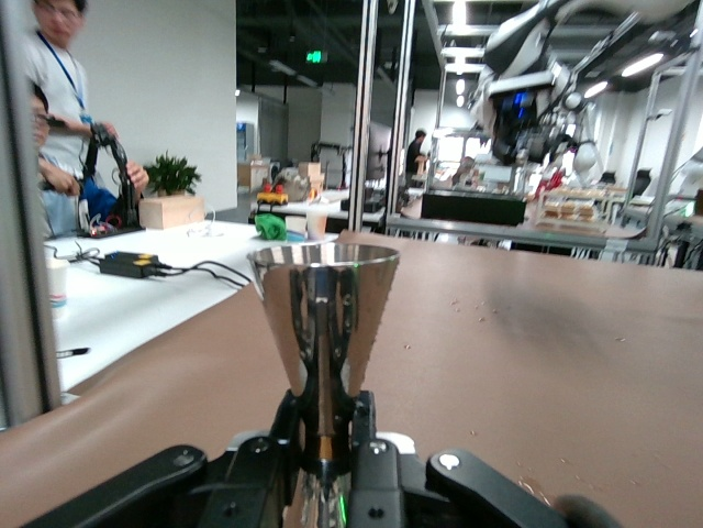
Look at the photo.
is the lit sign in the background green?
Yes, the lit sign is green.
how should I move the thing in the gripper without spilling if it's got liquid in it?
Keep it upright with a steady grip around its narrow middle and move it slowly.
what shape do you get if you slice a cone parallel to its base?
You get a circle, assuming it's a right circular cone.
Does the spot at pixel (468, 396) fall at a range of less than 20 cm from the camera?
nope
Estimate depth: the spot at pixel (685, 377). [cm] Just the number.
58.0
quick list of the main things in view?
Metal jigger, gripper, tables, potted plant, robot arm, people
